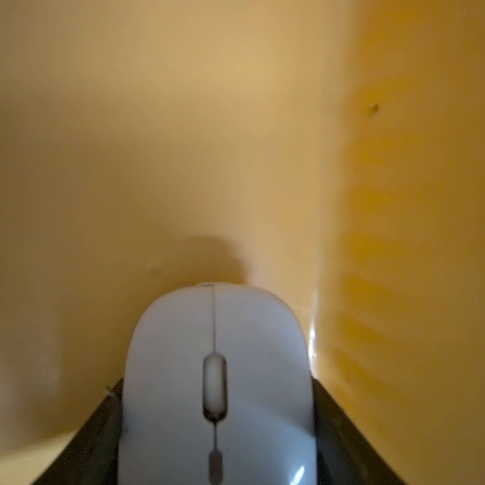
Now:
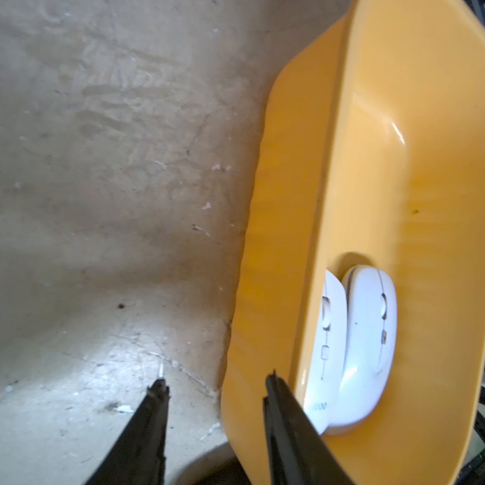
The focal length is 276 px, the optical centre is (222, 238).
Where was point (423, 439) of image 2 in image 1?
out of view
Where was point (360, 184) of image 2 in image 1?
[304, 219]
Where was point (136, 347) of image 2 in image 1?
out of view
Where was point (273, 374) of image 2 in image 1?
moved
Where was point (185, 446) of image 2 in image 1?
out of view
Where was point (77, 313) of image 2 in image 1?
out of view
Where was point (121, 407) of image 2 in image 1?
out of view
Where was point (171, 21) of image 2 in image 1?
out of view
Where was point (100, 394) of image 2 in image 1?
out of view
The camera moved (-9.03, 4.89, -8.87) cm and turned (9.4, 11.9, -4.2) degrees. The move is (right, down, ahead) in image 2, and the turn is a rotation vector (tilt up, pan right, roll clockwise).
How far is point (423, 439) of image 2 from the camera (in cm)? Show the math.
In image 1: out of view, so can't triangulate
Estimated depth ≈ 18.2 cm
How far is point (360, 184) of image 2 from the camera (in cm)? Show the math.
In image 1: (304, 219)
Lens distortion: small
Without the rotation = (304, 219) rotated by (-9.4, -11.9, 4.2) degrees = (244, 268)
Parallax in x = 244 - 360 = -116 px
Pixels from centre = 244 - 222 = 22 px
Depth = (focal length * move right - pixels from centre * move ahead) / parallax = (276 * (-9.03) - 22 * (-8.87)) / (-116) = (-2492.28 - (-195.14)) / (-116) = -2297.14 / (-116) = 19.8 cm
